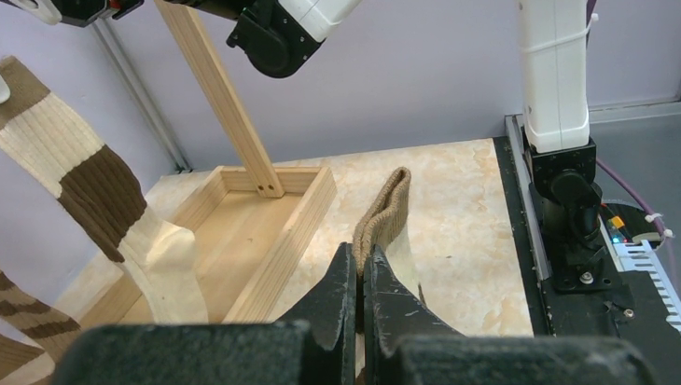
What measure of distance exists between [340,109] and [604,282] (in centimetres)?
55.7

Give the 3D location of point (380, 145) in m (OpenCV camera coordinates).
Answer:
(0.084, -0.097, 0.847)

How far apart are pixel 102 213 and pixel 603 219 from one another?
553mm

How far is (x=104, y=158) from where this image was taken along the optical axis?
294mm

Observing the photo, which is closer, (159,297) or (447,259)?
(159,297)

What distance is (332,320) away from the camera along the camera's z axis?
0.265 ft

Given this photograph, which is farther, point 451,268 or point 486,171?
point 486,171

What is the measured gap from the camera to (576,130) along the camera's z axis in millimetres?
379

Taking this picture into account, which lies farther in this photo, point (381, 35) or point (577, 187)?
point (381, 35)

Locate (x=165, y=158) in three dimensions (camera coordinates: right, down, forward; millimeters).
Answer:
(-399, -78, 944)

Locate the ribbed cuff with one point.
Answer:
(384,213)

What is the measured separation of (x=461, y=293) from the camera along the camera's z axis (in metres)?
0.472

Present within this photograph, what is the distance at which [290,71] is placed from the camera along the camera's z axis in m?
0.390

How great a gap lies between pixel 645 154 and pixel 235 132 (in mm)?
628

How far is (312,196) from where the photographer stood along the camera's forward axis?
624 mm

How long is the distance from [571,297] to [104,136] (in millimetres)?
832

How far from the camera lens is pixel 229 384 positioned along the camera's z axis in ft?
0.101

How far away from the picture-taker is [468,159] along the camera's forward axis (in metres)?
0.677
